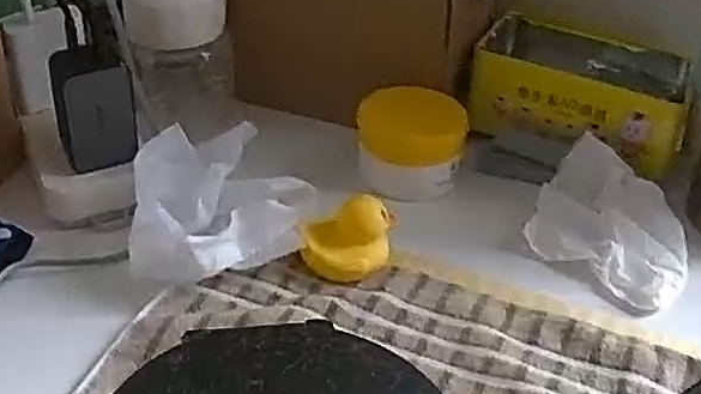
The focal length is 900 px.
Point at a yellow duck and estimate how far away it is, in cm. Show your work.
Pixel: (342, 249)
Edge pixels: (307, 266), (394, 217)
Size in the image = √((394 - 307)² + (266 - 217)²) = 100 px
Real size ≈ 5.2 cm
Distance from the camera = focal length · real size / size in the image = 900 · 5.2 / 100 = 46.8 cm
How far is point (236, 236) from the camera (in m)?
0.46
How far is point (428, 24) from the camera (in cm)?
53.2
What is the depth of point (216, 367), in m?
0.13
